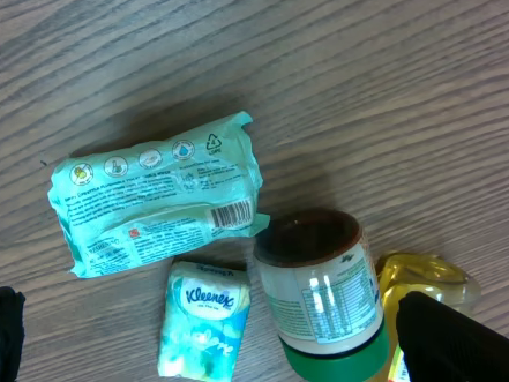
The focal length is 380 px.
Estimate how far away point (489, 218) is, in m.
0.267
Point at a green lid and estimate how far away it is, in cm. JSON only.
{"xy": [319, 365], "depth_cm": 21.0}
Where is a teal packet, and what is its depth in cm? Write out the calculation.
Position in the image: (155, 197)
Edges: (60, 224), (257, 170)
Span in the image = sqrt((257 - 60)^2 + (224 - 170)^2) = 204 px
Physical span ≈ 12.0 cm
Depth = focal length * physical span / span in the image = 380 * 12.0 / 204 = 22.4 cm
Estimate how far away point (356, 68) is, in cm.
23.2
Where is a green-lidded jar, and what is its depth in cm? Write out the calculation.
Position in the image: (311, 253)
Edges: (272, 314), (376, 283)
Span in the image = sqrt((376 - 272)^2 + (314 - 283)^2) = 109 px
Physical span ≈ 6.0 cm
Depth = focal length * physical span / span in the image = 380 * 6.0 / 109 = 20.9 cm
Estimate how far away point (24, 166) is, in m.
0.229
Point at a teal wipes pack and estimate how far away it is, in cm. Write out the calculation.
Position in the image: (208, 299)
Edges: (165, 317), (243, 327)
Span in the image = sqrt((243 - 165)^2 + (327 - 317)^2) = 79 px
Physical span ≈ 5.0 cm
Depth = focal length * physical span / span in the image = 380 * 5.0 / 79 = 24.1 cm
